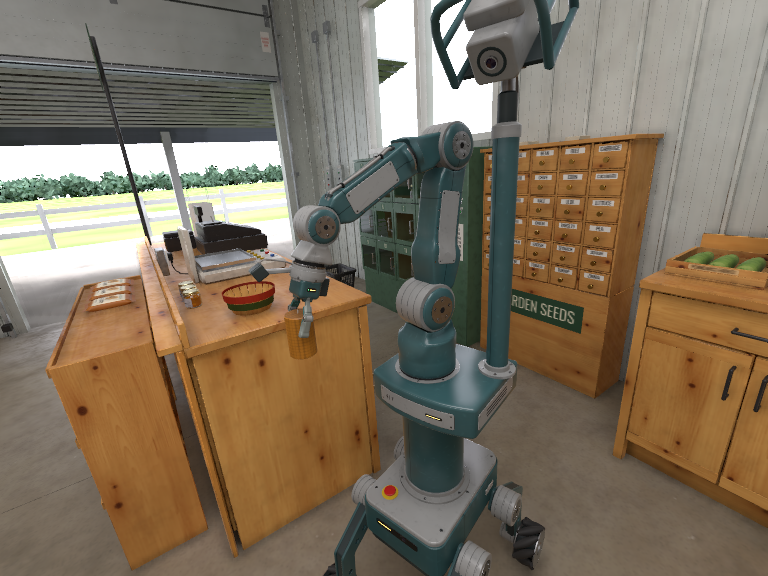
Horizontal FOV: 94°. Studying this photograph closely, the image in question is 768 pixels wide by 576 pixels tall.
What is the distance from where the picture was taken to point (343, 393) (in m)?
1.45

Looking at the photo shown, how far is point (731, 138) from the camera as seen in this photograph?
1563 millimetres

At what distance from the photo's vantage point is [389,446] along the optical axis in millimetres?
1804

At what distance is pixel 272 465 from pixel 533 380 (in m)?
1.64

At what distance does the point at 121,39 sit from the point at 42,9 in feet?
1.81

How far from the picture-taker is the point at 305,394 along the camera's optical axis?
134.9cm

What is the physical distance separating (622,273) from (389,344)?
1633mm

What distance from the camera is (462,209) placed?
2.42m

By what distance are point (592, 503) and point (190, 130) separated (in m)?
7.94

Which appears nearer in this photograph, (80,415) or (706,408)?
(80,415)

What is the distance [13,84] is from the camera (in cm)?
429.2

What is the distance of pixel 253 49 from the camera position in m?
4.08

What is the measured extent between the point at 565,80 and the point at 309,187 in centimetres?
354.0

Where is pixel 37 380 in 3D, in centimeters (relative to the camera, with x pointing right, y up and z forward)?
(-258.0, -68.9, 266.5)

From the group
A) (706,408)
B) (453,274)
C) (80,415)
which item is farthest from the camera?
(706,408)

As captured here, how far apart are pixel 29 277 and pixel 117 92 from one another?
3.49 metres

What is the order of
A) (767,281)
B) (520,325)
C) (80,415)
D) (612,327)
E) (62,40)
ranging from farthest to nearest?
(62,40) > (520,325) > (612,327) > (767,281) > (80,415)

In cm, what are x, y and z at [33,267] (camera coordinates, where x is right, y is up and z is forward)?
(-659.2, 38.6, 673.3)

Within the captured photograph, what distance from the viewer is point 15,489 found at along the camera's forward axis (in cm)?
169.9

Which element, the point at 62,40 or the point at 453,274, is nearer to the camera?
the point at 453,274

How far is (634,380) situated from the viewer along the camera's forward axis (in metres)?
1.50

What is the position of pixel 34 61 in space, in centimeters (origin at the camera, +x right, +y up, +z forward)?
(-306.3, 198.5, 313.8)

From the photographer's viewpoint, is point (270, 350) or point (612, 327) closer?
point (270, 350)
